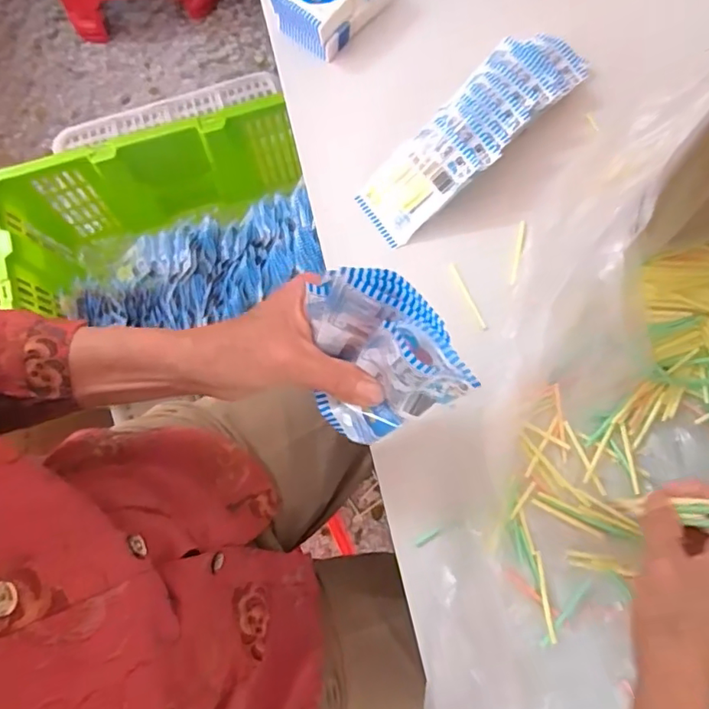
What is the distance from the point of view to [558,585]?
39.7 centimetres

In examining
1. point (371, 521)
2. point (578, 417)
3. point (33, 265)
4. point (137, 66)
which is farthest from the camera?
point (137, 66)

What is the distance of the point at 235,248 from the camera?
0.805 metres

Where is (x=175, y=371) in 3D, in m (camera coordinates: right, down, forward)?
(-0.107, 0.010, 0.330)

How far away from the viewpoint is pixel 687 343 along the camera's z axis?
0.433 metres

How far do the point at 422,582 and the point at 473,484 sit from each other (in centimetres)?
8.4

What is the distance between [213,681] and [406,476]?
0.650ft

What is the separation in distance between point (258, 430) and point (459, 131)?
0.344 m

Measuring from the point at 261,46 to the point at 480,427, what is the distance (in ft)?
4.361

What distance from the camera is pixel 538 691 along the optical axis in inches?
14.78

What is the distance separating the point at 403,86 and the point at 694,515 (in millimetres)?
445

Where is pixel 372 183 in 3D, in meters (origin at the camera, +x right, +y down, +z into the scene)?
(0.018, -0.161, 0.511)

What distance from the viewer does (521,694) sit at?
0.375m

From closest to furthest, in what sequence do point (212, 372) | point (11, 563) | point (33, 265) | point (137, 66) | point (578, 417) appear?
point (11, 563)
point (212, 372)
point (578, 417)
point (33, 265)
point (137, 66)

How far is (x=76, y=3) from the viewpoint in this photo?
130.8 cm

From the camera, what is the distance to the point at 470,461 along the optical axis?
43.1 cm

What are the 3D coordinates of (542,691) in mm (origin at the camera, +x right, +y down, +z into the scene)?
(133, 239, 375)

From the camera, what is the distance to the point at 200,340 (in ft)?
1.070

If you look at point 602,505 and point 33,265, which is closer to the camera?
point 602,505

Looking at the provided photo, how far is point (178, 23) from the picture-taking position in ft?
4.614

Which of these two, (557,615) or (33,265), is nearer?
(557,615)

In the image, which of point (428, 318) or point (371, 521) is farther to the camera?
point (371, 521)

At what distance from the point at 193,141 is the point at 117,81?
782 mm
